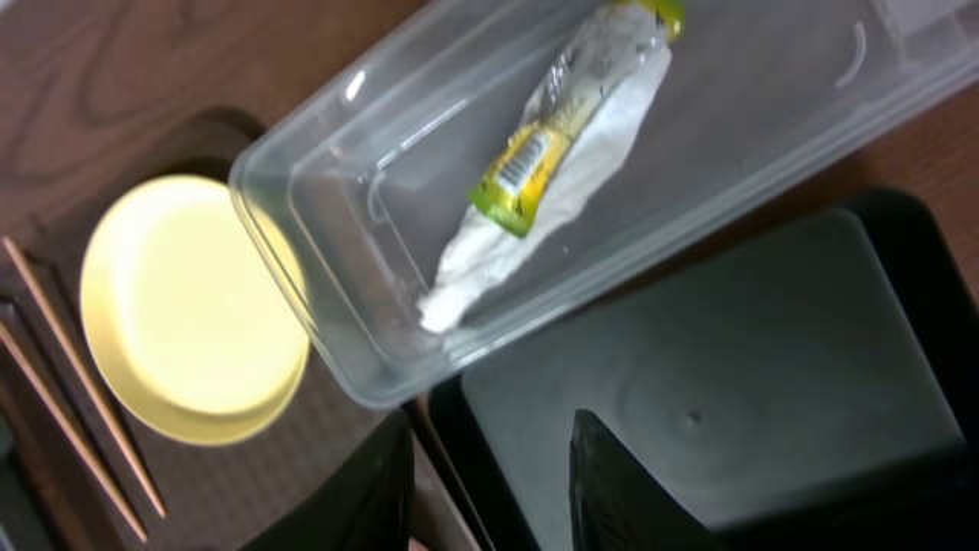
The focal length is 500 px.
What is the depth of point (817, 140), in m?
0.263
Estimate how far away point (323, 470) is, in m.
0.351
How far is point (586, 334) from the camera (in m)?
0.302
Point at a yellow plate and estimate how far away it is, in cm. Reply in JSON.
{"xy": [199, 342], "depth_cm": 35.9}
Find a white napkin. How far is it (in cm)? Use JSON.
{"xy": [484, 254], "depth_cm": 28.7}
